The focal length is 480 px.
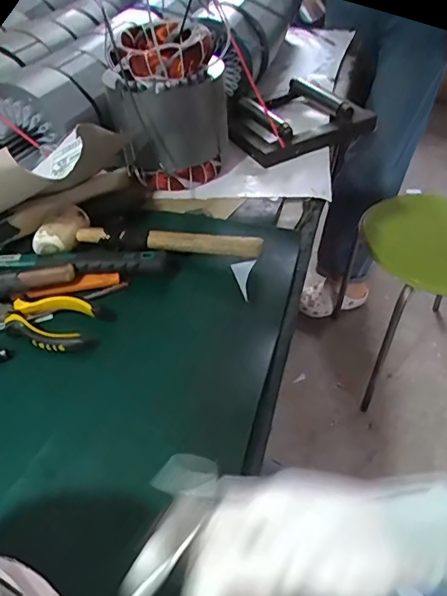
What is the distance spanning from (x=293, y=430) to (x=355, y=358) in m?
0.356

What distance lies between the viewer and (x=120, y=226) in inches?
21.74

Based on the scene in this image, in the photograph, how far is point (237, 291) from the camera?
0.521 meters

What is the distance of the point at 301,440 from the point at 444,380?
459mm

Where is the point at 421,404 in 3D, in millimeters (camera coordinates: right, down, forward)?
(549, 296, 1321)

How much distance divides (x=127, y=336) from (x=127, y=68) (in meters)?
0.321

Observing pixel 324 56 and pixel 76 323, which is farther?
pixel 324 56

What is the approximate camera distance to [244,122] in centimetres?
79.3

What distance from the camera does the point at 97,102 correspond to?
0.653 m

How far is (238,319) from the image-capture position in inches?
19.50

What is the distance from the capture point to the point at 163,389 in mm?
449

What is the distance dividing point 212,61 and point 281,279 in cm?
30.7

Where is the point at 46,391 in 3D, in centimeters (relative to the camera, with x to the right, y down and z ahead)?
(-16.2, 8.6, 43.7)

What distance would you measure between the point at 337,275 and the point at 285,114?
864mm

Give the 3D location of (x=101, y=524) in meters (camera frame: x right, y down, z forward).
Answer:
(-0.090, 0.167, 0.352)

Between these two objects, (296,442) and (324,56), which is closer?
(324,56)

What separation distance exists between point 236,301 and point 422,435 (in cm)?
100.0

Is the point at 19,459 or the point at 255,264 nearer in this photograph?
the point at 19,459

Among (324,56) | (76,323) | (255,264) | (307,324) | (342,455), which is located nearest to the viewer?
(76,323)

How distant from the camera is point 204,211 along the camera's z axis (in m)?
0.630

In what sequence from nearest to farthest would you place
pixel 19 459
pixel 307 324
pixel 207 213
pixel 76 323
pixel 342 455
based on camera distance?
pixel 19 459
pixel 76 323
pixel 207 213
pixel 342 455
pixel 307 324

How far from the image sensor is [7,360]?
17.93 inches

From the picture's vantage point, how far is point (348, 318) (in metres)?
1.608
